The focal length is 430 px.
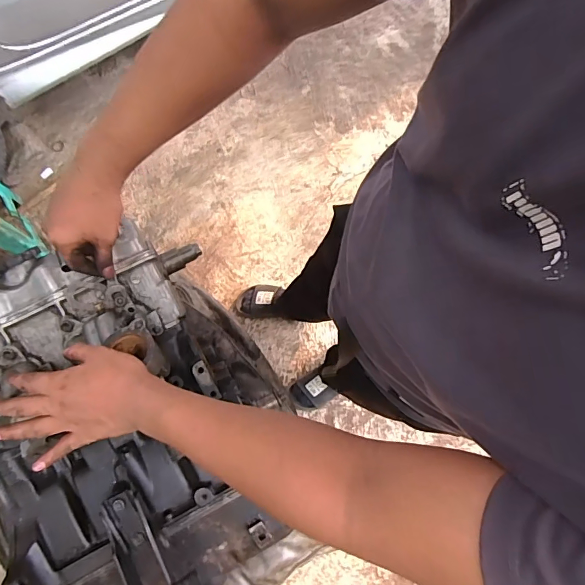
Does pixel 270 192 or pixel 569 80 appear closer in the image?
pixel 569 80

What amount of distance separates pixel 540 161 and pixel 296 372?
1164 mm

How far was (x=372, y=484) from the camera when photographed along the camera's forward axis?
277 mm

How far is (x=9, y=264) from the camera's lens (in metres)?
0.513

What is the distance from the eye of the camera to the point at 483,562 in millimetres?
211

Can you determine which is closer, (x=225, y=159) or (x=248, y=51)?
(x=248, y=51)

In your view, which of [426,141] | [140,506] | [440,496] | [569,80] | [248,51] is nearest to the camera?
[569,80]

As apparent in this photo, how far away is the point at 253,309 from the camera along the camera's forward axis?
1321 millimetres

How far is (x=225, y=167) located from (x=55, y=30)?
0.599m

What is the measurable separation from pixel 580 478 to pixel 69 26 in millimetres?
1363

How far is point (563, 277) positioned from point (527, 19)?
0.339ft

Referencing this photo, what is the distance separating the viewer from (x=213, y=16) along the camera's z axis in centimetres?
33.1

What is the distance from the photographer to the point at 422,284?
0.952 feet

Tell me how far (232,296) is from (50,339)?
0.850m

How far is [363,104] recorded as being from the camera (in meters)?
1.625

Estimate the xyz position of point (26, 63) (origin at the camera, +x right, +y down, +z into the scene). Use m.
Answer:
(-0.677, -0.574, 1.101)

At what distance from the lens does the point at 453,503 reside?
0.236m

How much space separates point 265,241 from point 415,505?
1234 mm

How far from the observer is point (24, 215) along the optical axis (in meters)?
1.365

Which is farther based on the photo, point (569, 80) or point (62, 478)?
point (62, 478)

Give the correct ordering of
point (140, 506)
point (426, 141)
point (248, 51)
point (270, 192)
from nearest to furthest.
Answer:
point (426, 141)
point (248, 51)
point (140, 506)
point (270, 192)

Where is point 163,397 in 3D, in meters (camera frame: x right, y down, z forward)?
(-0.117, 0.095, 0.374)

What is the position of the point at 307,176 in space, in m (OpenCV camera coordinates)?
(0.043, -0.389, 1.516)
